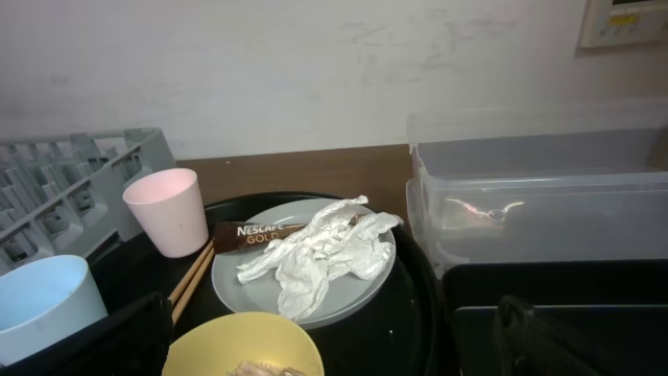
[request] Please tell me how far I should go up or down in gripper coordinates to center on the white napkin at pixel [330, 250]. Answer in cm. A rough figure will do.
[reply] down: 12 cm
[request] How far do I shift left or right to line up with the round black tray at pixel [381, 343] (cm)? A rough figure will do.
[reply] right: 4 cm
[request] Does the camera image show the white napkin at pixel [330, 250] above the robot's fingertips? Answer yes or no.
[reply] yes
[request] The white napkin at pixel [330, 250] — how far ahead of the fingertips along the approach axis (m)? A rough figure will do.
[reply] approximately 0.20 m
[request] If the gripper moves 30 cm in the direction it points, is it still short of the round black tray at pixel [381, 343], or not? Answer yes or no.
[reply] no
